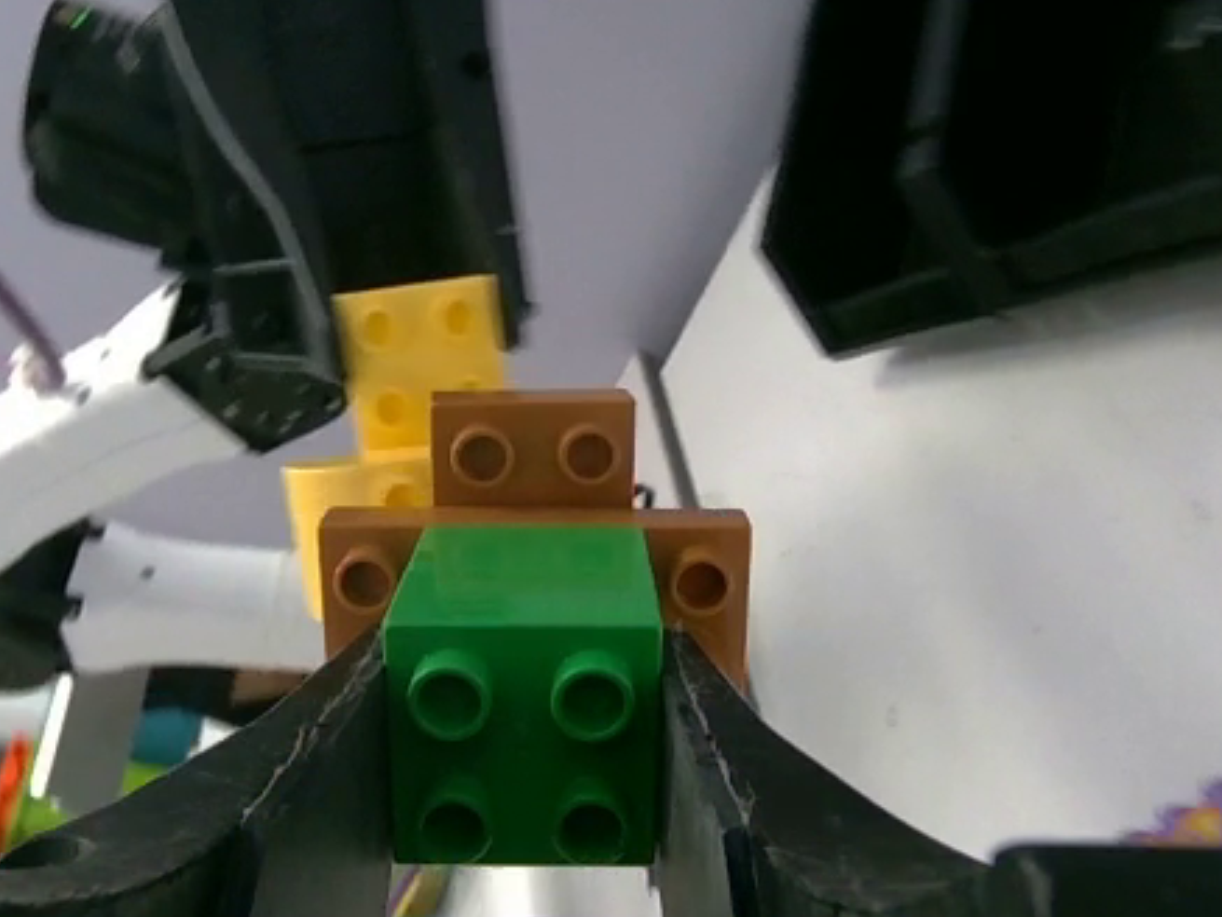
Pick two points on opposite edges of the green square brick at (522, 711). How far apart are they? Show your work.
Real span ~ 4.6 cm
Endpoints: (522, 526), (522, 862)
Apparent span = 862 - 526 = 336 px
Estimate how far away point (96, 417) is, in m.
0.43
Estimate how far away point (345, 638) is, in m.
0.16
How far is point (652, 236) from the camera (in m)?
0.79
